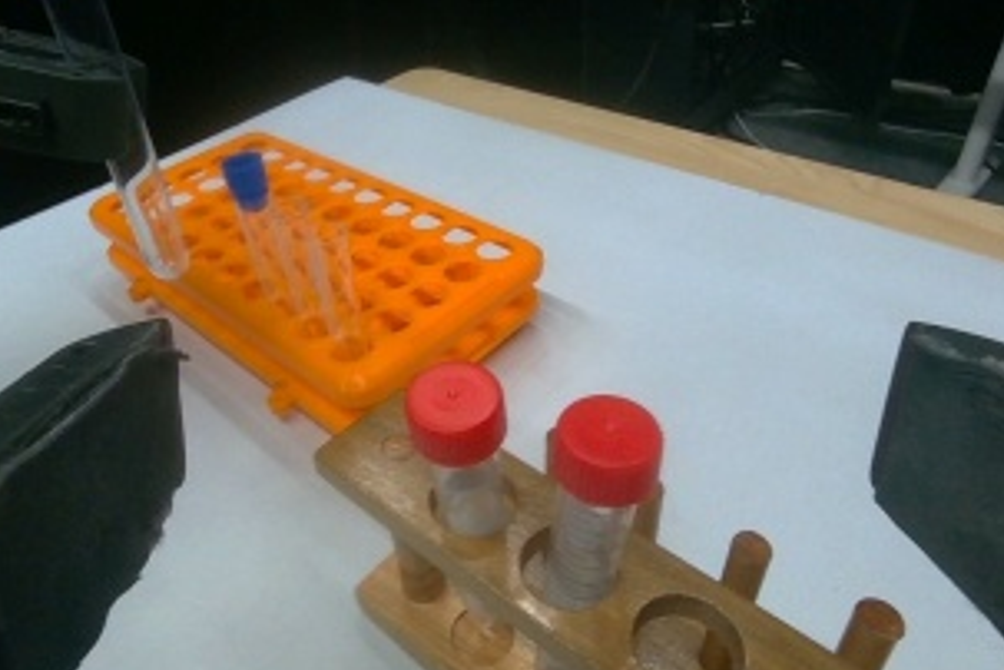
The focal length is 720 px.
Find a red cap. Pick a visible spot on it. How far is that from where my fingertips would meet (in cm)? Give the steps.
Where the fingertips would meet: at (509, 349), depth ≈ 11.2 cm
Red cap: at (608, 449), depth ≈ 13.5 cm
Forward = object depth − fingertip depth = 13.5 − 11.2 = 2.3 cm
Right of the fingertips ≈ 2.0 cm
Down from the fingertips ≈ 2.0 cm
Straight-line distance = √(forward² + right² + down²) = √(2.3² + 2.0² + 2.0²) = 3.6 cm
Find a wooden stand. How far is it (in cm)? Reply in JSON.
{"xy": [674, 645], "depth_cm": 16.3}
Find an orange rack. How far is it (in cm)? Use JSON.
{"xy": [445, 270], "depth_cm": 33.3}
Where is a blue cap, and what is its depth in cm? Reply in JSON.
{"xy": [246, 177], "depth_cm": 27.4}
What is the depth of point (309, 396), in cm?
30.8
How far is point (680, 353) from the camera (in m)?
0.343
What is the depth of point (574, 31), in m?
1.593
